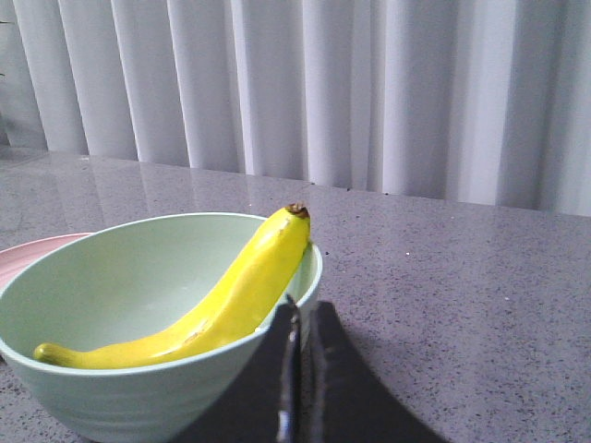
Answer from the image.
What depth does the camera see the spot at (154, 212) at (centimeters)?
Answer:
67.4 cm
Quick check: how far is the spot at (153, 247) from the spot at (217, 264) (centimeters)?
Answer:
5.2 cm
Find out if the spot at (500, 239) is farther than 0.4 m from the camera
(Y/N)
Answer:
Y
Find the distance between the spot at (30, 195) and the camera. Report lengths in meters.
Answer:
0.781 m
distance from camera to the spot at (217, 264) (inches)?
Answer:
14.5 in
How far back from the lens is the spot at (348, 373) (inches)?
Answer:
3.1 in
